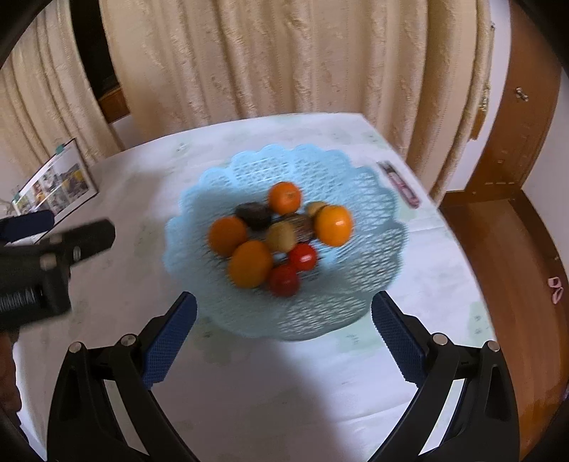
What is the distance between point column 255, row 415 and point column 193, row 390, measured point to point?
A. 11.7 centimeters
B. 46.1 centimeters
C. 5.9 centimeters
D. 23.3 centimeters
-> C
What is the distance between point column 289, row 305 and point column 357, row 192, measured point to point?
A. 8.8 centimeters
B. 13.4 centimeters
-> B
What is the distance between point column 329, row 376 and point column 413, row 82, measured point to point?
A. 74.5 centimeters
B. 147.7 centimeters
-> A
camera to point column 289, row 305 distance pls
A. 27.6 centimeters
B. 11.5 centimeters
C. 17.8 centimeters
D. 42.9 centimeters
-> C
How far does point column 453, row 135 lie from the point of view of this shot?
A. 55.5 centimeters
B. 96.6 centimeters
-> A
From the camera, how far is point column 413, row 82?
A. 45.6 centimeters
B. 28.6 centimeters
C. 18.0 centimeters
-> A
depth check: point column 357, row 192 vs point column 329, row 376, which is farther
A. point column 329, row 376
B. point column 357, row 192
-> B
